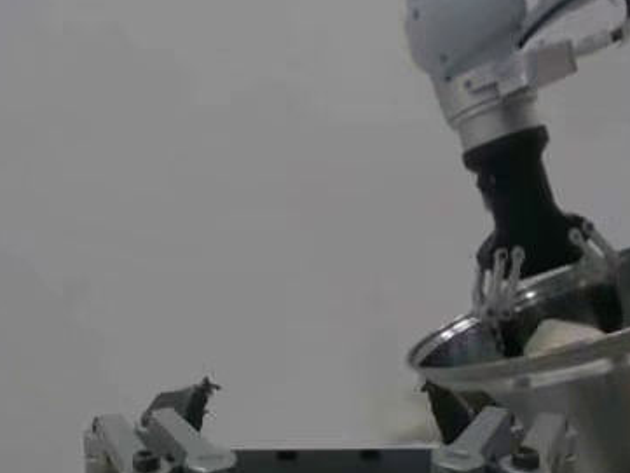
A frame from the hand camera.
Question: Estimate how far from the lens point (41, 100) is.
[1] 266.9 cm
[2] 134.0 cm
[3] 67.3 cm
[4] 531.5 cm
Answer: [3]

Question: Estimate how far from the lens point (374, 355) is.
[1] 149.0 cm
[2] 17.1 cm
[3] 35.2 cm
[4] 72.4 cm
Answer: [4]

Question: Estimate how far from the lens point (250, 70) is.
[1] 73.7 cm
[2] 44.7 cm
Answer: [1]

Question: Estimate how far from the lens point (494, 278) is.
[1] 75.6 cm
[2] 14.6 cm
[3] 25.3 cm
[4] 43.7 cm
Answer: [4]

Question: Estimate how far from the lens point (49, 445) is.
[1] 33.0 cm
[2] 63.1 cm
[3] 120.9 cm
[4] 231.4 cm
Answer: [2]

